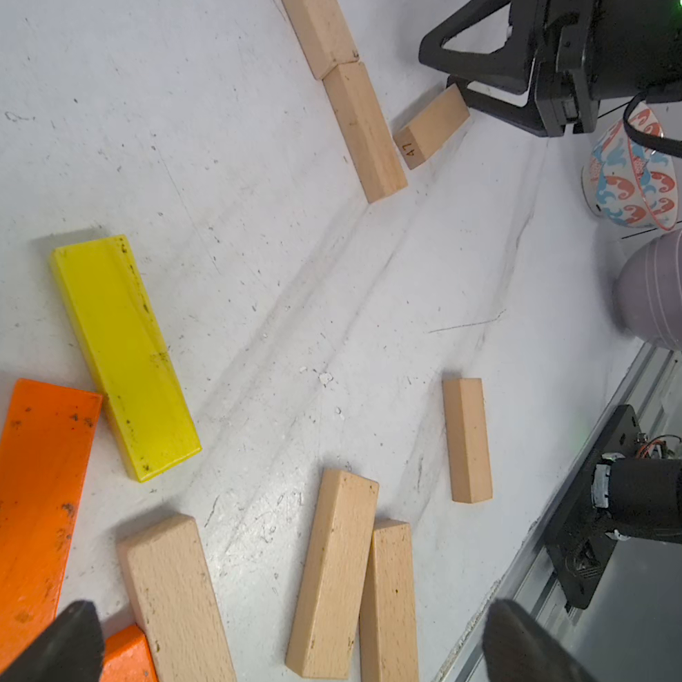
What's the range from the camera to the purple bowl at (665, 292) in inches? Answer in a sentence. The purple bowl at (665, 292) is at a depth of 17.3 inches.
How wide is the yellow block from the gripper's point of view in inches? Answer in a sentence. To grasp the yellow block, the gripper must open about 1.2 inches.
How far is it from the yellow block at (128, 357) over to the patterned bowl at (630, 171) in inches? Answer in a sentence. A straight line from the yellow block to the patterned bowl at (630, 171) would be 18.9 inches long.
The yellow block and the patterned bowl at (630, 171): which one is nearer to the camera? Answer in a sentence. Of the two, the yellow block and the patterned bowl at (630, 171), the one nearest the camera is the yellow block.
